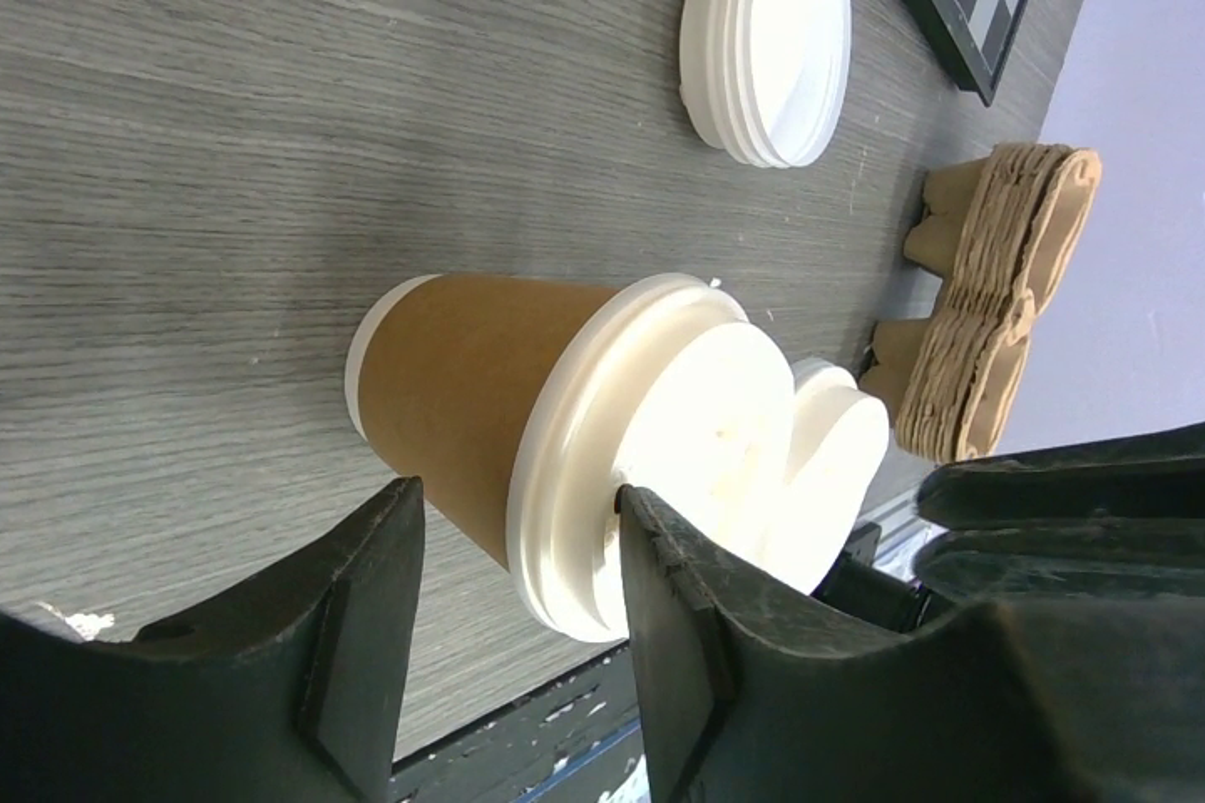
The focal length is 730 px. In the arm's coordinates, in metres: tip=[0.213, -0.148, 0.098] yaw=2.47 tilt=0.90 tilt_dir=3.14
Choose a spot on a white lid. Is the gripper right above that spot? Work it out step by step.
White lid: at (661, 414)
Going straight down, the gripper lands at: (518, 492)
Gap right in the image ~ 0.025 m
Gap up in the image ~ 0.015 m
Image right, in the arm's axes = (cos(yaw), sin(yaw)) = (cos(2.47), sin(2.47)) = (-0.783, 0.622)
Image up, in the arm's axes = (-sin(yaw), cos(yaw)) = (-0.622, -0.783)
Move = gap right * image right + gap up * image up = 0.025 * (-0.783, 0.622) + 0.015 * (-0.622, -0.783) = (-0.029, 0.004) m
New position = tip + move = (0.213, -0.148) + (-0.029, 0.004) = (0.184, -0.144) m
Distance to move = sqrt((-0.029)**2 + 0.004**2) = 0.029 m
Lined up (within 0.02 m)? 0.029 >= 0.02, so no
